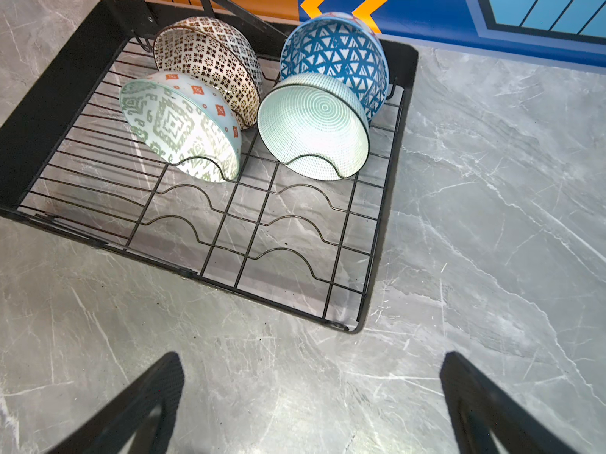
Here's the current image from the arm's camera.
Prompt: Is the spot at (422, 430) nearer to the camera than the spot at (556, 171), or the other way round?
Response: the spot at (422, 430)

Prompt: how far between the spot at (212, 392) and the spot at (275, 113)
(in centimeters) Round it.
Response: around 26cm

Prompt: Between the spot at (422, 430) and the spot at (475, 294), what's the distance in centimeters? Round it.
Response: around 13cm

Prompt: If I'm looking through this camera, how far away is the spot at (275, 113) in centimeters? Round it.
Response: around 26cm

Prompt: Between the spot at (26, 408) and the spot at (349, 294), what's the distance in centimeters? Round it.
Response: around 33cm

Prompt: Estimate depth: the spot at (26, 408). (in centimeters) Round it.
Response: around 27cm

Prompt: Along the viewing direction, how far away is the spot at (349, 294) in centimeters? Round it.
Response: around 26cm

